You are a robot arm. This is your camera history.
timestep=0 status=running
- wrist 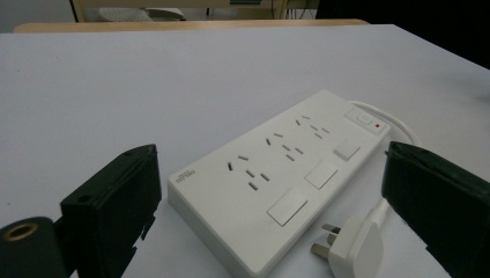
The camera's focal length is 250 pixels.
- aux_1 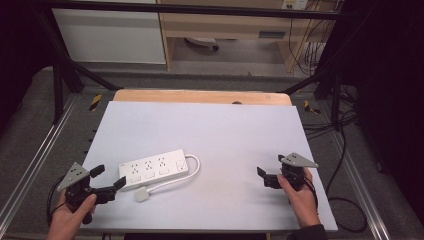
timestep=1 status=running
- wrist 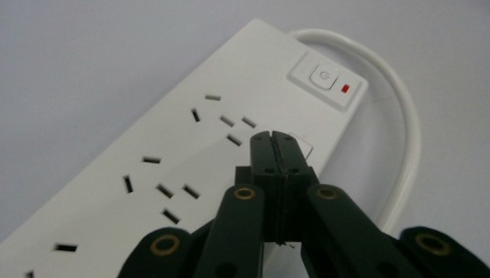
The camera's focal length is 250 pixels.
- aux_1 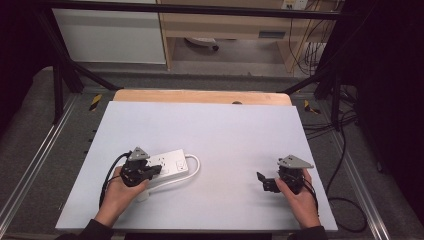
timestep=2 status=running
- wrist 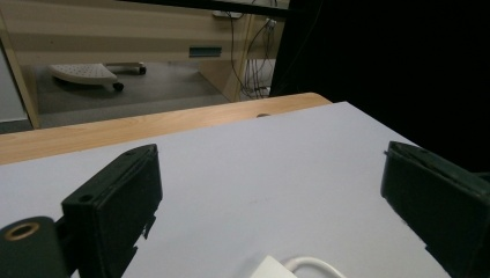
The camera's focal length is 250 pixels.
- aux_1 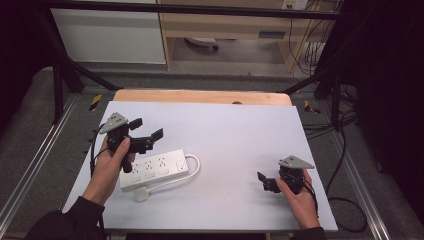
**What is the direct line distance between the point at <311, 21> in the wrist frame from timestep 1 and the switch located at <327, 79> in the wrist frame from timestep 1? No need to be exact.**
9 cm

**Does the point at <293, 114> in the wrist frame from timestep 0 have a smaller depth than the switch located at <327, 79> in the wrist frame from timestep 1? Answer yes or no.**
no

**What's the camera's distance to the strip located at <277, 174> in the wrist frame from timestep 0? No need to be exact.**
19 cm

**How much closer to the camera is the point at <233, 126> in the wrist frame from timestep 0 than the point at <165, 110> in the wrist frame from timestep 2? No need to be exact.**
130 cm

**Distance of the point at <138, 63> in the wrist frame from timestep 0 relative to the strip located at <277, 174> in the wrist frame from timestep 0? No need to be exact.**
25 cm

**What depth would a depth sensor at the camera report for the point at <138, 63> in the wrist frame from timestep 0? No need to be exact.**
32 cm

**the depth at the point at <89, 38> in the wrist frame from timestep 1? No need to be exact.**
17 cm

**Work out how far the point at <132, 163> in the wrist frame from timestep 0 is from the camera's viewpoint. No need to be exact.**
8 cm

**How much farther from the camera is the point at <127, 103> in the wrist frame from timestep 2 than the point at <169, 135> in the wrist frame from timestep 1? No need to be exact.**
142 cm

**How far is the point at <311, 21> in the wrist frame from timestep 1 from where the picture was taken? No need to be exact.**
21 cm

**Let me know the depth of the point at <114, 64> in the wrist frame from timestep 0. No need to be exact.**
31 cm

